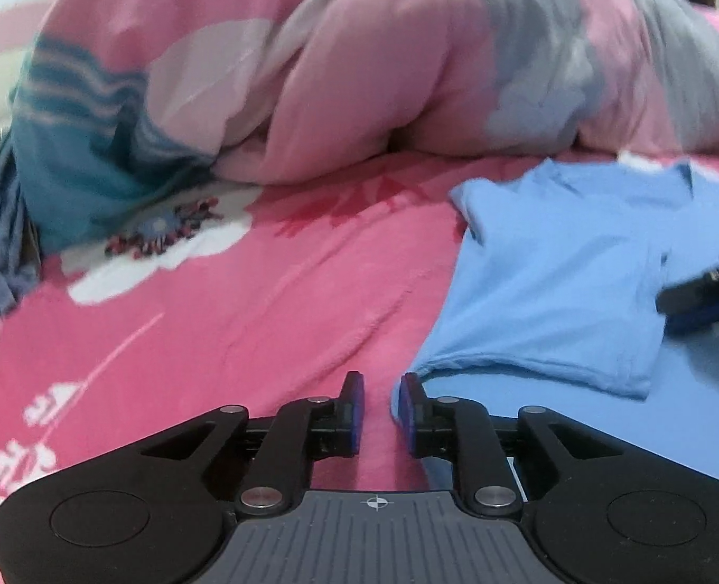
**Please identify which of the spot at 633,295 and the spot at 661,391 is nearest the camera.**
The spot at 661,391.

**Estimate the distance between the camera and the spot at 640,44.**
~30.1 cm.

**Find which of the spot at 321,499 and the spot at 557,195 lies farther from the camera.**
The spot at 557,195.

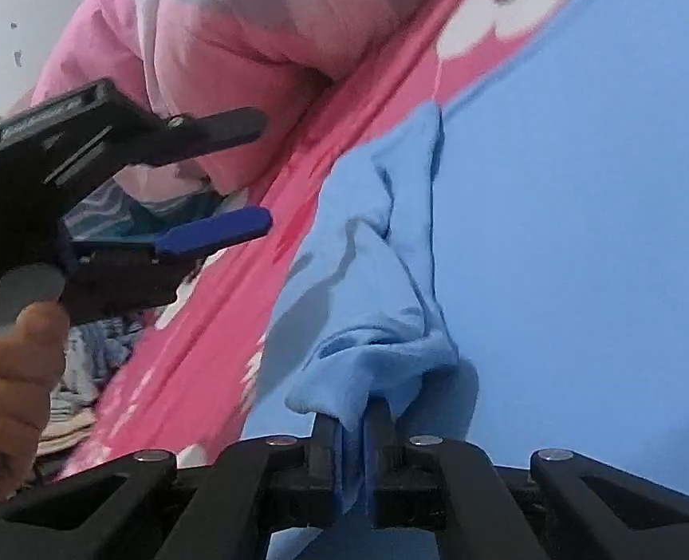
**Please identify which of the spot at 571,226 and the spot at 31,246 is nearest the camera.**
The spot at 571,226.

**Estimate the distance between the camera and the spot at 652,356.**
~12.3 cm.

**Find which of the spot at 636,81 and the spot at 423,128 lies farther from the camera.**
The spot at 423,128.

